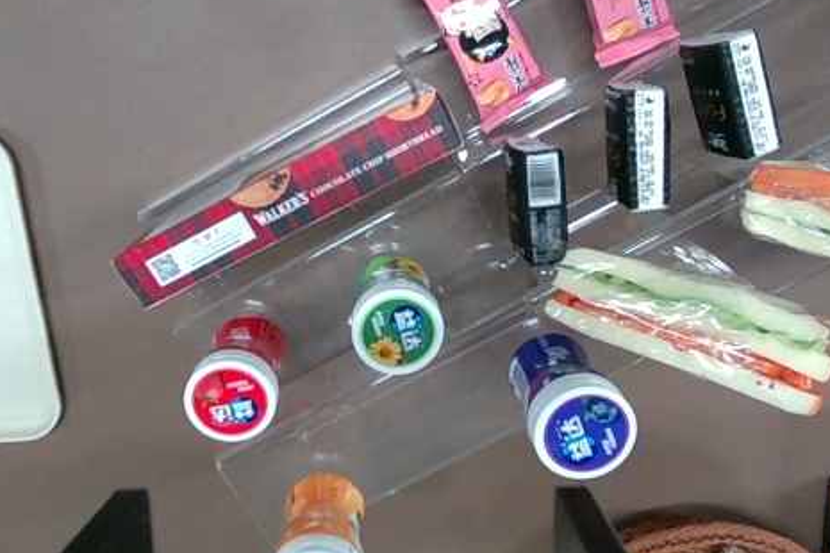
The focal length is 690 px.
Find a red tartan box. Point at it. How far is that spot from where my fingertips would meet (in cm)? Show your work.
Where the fingertips would meet: at (359, 494), depth ≈ 15.5 cm
Red tartan box: at (293, 195), depth ≈ 44.1 cm
Forward = object depth - fingertip depth = 44.1 - 15.5 = 28.6 cm
Right of the fingertips ≈ -6.0 cm
Down from the fingertips ≈ -9.3 cm
Distance = √(forward² + right² + down²) = √(28.6² + (-6.0)² + (-9.3)²) = 30.7 cm
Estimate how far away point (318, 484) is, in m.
0.443
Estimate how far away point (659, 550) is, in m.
0.587
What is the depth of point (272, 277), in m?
0.546
